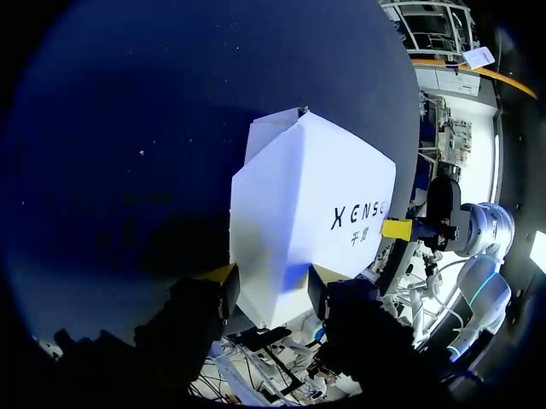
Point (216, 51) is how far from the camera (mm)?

Approximately 77 millimetres

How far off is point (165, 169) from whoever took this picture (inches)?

Approximately 3.3 inches

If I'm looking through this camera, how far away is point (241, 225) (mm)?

Approximately 107 millimetres

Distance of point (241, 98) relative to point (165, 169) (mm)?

Approximately 62 millimetres

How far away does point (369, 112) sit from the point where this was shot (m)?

Approximately 0.196 metres

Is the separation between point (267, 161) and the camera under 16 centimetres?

Yes

